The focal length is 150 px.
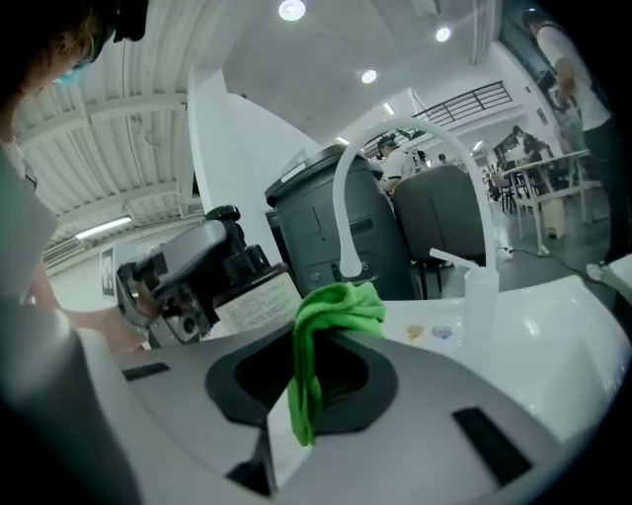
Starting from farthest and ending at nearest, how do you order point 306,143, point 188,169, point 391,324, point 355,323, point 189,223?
point 189,223 > point 306,143 > point 188,169 > point 391,324 > point 355,323

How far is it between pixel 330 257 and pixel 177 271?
570 mm

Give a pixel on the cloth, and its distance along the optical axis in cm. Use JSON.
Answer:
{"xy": [331, 310], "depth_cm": 8.7}

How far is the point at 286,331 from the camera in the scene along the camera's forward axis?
8.5 centimetres

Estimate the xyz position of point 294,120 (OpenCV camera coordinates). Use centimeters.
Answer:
(-44.8, -414.5, 382.8)

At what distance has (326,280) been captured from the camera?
0.672m

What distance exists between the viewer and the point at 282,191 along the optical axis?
2.159 ft

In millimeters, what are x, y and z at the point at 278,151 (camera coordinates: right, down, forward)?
(-457, -1527, 2006)

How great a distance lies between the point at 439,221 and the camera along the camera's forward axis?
502 millimetres

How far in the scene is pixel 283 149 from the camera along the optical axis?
208.9 centimetres

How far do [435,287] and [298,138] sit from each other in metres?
3.040

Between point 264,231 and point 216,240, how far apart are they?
0.615 metres

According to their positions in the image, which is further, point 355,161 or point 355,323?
point 355,161

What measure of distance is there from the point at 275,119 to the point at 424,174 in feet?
9.203

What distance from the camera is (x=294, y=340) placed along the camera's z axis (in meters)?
0.089

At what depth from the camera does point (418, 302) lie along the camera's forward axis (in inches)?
11.10

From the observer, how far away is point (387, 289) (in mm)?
547

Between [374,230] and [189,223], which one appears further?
[189,223]

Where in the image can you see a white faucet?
(477, 293)
